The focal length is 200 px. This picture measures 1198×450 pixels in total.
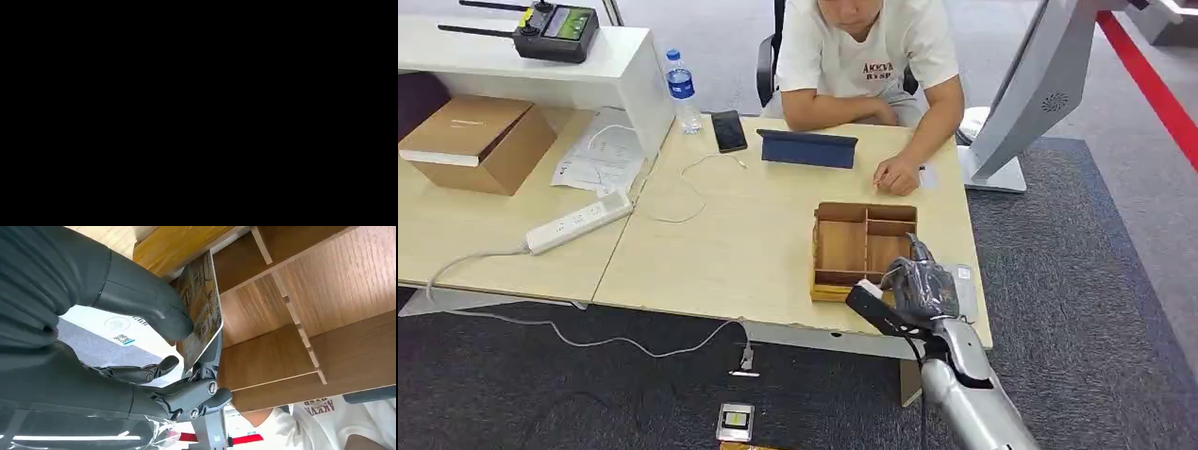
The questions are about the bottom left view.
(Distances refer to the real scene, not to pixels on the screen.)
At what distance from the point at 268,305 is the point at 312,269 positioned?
4.8 cm

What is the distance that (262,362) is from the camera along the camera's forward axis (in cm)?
20.7

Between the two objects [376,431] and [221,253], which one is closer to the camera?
[221,253]

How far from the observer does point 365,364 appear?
18.1 cm

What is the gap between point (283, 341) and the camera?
8.08 inches

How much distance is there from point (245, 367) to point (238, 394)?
0.132 ft

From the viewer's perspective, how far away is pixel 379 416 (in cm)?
55.9

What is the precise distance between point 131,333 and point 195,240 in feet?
0.58

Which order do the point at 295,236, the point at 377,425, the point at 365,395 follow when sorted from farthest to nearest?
1. the point at 377,425
2. the point at 365,395
3. the point at 295,236

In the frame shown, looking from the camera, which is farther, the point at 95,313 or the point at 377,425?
the point at 377,425

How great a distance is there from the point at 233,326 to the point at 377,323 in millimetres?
137

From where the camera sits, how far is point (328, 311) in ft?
0.64

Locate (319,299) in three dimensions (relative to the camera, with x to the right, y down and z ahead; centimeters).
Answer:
(11.5, -3.7, 18.9)

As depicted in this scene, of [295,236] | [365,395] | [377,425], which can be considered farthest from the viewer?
[377,425]

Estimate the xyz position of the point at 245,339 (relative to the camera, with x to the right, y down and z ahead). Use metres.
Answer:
(0.053, 0.000, 0.230)

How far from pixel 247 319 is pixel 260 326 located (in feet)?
0.06

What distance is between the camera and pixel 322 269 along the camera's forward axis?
0.17 meters

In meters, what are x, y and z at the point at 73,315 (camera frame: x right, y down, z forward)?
(-0.143, -0.027, 0.231)

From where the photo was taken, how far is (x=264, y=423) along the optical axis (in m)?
0.68

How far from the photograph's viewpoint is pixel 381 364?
175 millimetres

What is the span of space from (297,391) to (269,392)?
2.8cm

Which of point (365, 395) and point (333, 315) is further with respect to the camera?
point (365, 395)

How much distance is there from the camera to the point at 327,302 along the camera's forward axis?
7.45 inches
